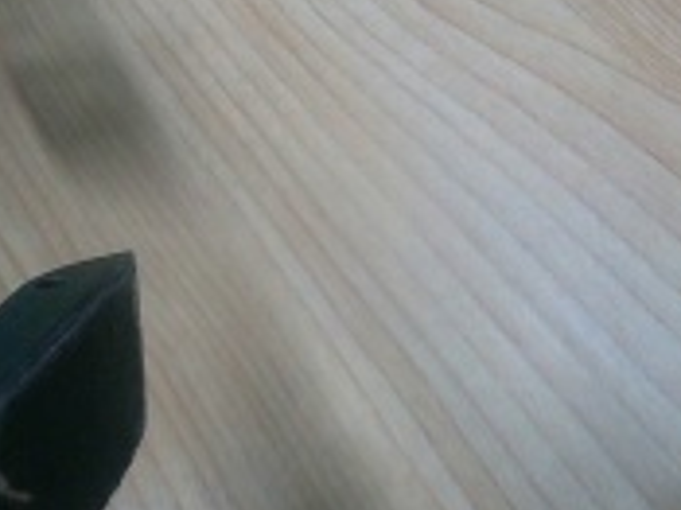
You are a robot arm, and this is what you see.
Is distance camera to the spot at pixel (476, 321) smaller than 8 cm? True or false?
false
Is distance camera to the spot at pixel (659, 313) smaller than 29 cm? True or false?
true
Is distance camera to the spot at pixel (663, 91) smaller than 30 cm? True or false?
true
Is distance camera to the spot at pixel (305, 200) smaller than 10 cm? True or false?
false
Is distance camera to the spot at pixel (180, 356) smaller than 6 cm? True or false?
false
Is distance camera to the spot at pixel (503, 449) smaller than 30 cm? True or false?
true
